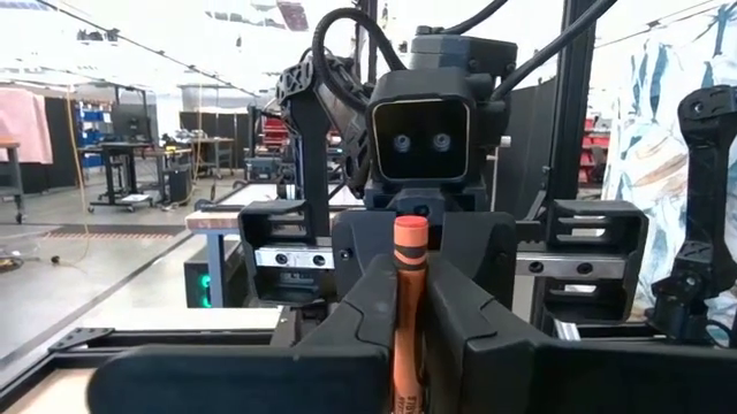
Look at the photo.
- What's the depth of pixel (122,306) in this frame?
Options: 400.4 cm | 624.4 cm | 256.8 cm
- 256.8 cm
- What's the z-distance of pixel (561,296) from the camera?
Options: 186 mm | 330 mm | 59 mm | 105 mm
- 186 mm
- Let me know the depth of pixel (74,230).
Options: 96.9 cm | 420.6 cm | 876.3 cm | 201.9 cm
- 420.6 cm
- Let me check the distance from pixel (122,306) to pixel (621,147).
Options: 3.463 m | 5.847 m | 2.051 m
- 3.463 m
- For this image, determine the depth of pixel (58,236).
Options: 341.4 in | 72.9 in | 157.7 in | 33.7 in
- 157.7 in
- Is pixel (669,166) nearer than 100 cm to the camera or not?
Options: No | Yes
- No
